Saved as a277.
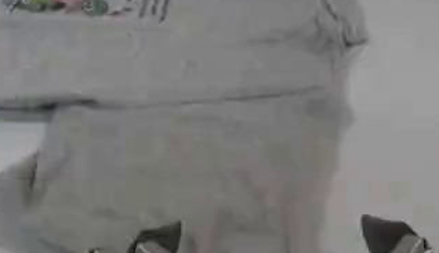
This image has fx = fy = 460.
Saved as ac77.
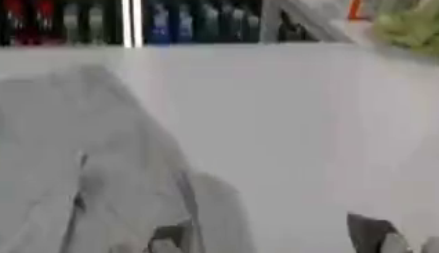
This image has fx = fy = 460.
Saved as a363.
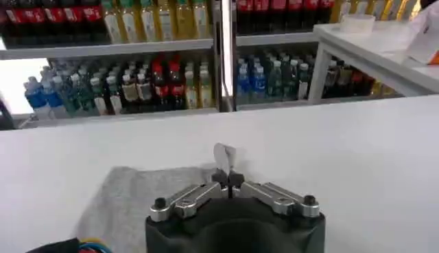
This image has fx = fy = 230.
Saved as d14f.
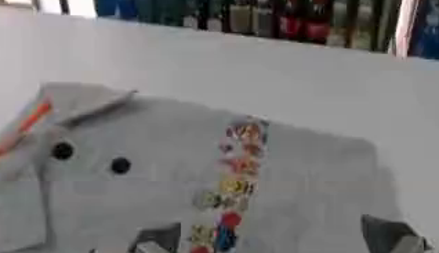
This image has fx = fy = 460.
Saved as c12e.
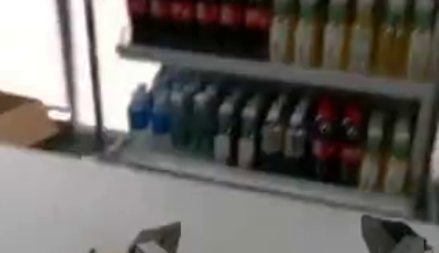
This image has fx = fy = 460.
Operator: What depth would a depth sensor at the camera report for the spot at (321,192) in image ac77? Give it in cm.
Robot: 40.2 centimeters
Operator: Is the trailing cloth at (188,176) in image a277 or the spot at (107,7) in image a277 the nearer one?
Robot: the trailing cloth at (188,176) in image a277
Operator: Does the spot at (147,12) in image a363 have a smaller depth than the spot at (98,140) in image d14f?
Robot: no
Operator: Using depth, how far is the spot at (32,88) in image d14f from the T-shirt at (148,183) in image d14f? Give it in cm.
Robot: 20.0 centimeters
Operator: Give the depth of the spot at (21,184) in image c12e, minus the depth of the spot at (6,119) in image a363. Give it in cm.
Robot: -57.1 centimeters
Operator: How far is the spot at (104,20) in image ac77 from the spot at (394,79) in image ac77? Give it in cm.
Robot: 100.5 centimeters
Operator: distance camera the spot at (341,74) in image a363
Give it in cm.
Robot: 106.0 centimeters
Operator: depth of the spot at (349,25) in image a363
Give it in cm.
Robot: 70.5 centimeters
